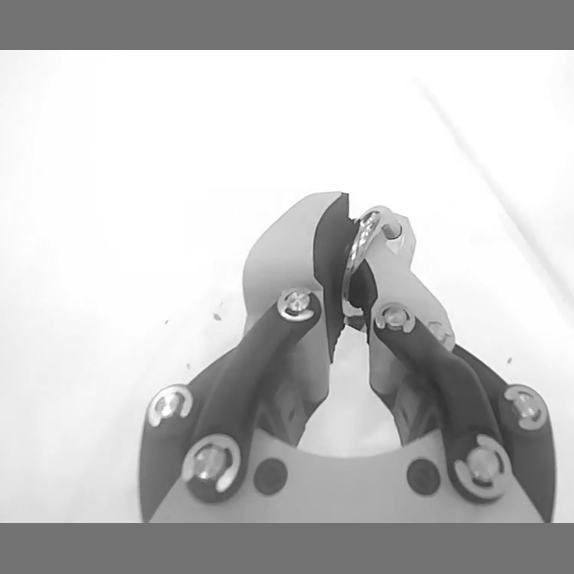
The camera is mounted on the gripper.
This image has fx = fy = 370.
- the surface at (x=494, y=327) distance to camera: 18 cm
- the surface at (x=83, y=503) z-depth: 19 cm
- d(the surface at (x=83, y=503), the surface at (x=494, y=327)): 21 cm
